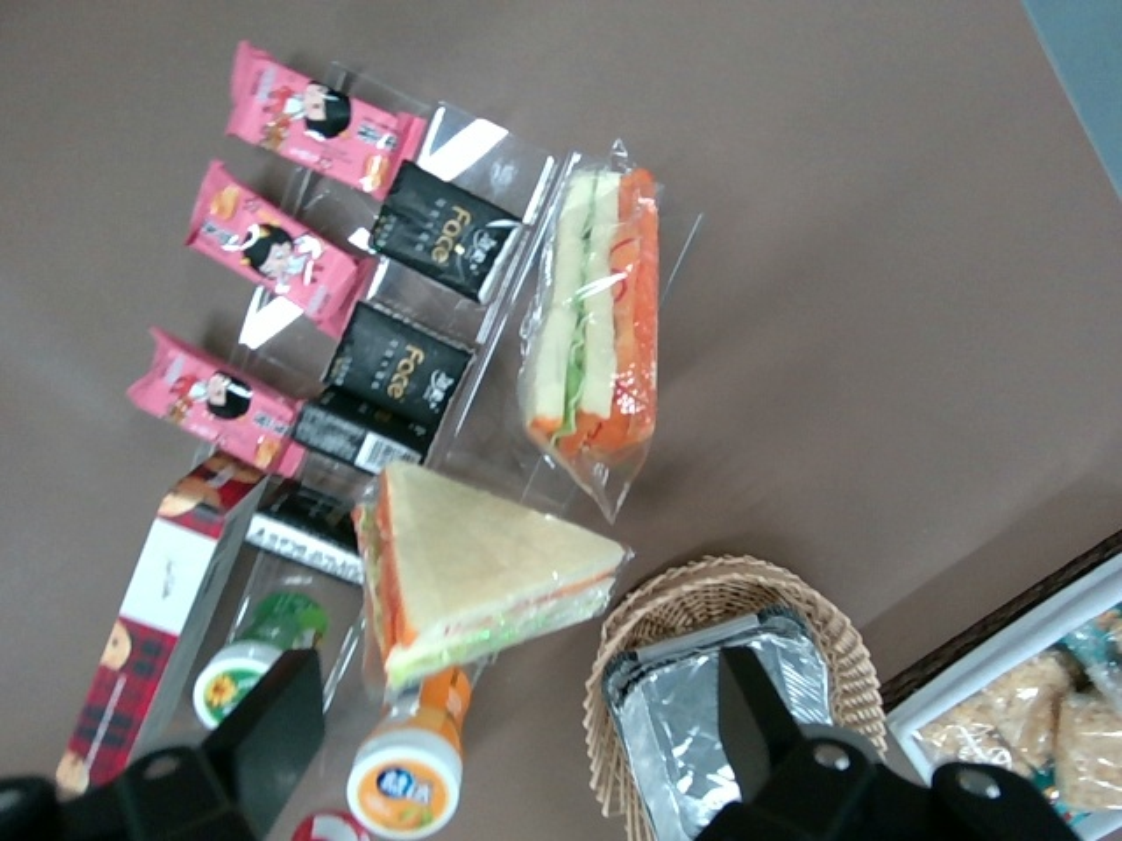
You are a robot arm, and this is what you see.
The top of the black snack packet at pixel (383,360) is 12.4 cm above the tabletop.
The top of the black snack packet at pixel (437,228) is 12.4 cm above the tabletop.
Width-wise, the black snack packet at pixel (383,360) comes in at 6.9 cm.
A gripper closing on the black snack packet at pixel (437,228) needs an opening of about 6.7 cm.
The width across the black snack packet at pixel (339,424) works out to 3.6 cm.
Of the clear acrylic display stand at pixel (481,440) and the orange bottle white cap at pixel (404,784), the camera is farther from the clear acrylic display stand.
